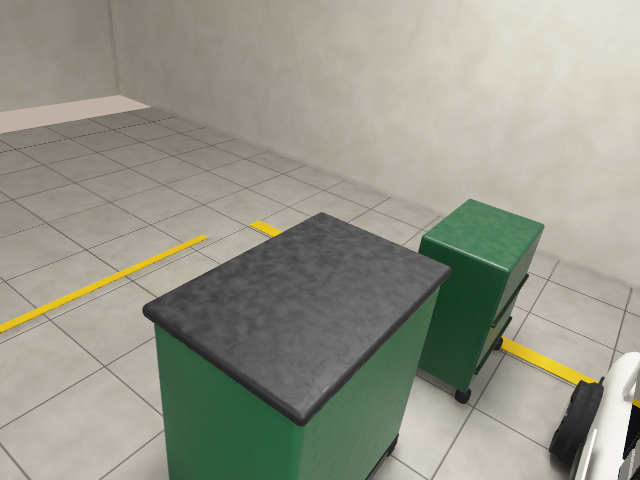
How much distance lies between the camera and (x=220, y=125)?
6458mm

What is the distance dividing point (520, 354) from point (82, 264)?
10.592 feet

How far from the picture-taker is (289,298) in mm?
1635

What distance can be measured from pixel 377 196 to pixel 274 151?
5.273ft

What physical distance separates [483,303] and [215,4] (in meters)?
5.077

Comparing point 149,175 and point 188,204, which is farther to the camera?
point 149,175

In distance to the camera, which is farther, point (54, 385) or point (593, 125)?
point (593, 125)

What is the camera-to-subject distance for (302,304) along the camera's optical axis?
1.613 m

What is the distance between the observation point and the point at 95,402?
2.524 m

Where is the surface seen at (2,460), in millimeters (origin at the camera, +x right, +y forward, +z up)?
(-1478, 2197, -1027)

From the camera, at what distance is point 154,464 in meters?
2.256

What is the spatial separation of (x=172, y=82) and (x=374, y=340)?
6.263 m

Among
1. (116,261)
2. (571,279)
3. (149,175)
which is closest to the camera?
(116,261)

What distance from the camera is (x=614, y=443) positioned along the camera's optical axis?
1.923 meters

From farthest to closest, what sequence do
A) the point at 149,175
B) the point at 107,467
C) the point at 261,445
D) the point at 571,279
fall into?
the point at 149,175, the point at 571,279, the point at 107,467, the point at 261,445

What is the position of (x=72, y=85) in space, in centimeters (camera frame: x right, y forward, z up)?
(-364.5, 694.9, 227.6)

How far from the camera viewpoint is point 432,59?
4423mm

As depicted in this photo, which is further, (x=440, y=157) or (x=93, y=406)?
(x=440, y=157)

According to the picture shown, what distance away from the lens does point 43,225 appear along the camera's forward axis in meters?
3.992

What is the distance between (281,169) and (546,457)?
4.031 metres

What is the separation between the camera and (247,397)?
4.490ft

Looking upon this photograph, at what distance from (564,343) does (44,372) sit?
11.028 feet

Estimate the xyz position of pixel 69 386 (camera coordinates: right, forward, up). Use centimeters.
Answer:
(-137.8, 259.6, -80.6)
